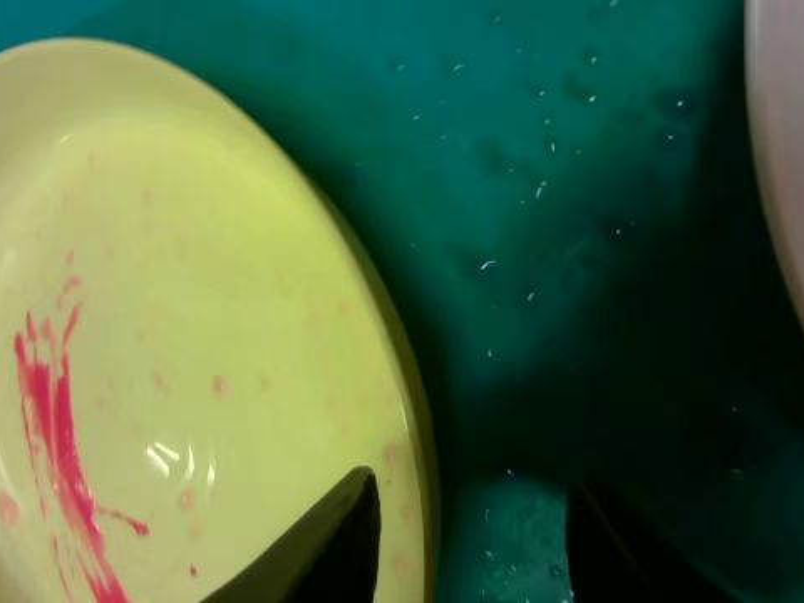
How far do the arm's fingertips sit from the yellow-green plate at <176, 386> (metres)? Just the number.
0.082
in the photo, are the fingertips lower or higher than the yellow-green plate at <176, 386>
lower
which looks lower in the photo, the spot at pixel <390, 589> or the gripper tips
the spot at pixel <390, 589>
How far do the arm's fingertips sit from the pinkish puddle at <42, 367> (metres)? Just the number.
0.136
